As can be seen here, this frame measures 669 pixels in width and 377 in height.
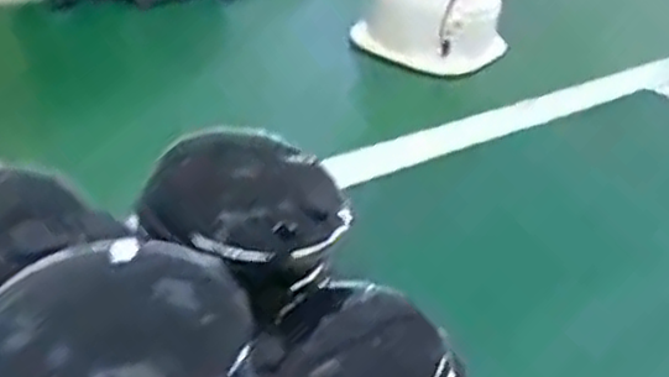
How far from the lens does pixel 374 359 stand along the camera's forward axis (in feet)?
1.398

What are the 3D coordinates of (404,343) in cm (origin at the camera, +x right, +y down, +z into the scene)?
(3.6, 7.8, 43.3)

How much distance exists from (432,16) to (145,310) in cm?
49.6

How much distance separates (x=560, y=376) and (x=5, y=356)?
1.693ft

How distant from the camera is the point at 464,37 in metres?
0.789

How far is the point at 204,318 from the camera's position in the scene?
1.153 feet

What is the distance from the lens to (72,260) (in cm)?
37.0

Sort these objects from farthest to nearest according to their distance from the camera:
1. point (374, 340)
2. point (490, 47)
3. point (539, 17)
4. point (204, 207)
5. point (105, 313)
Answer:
point (539, 17), point (490, 47), point (204, 207), point (374, 340), point (105, 313)

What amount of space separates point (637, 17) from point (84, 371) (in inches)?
56.38

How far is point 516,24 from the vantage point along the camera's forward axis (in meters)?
1.631

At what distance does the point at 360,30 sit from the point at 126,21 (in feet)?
0.805

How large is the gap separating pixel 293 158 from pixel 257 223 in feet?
0.197

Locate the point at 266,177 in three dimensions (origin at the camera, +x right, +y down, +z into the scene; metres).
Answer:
(-0.037, -0.006, 0.476)

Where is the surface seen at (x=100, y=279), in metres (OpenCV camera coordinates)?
(-0.096, 0.038, 0.360)

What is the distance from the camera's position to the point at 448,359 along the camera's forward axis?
43.4 centimetres

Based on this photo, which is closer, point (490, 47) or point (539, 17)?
point (490, 47)

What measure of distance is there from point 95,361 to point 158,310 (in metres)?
0.033

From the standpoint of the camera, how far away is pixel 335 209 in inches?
18.90

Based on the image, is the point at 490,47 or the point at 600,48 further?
the point at 600,48

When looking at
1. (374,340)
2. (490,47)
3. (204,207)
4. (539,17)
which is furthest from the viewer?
(539,17)

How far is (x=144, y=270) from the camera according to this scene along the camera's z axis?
0.367 m

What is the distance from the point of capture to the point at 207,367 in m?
0.339

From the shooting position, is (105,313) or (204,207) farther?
(204,207)
